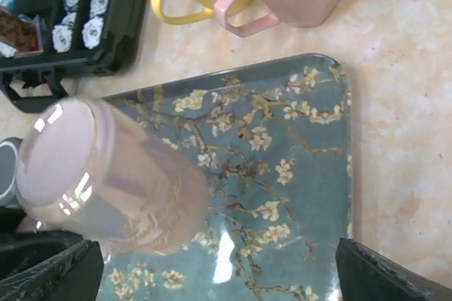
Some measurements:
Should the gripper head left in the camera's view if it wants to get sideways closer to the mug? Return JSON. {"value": "yes"}
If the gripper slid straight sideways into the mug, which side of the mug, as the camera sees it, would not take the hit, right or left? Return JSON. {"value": "left"}
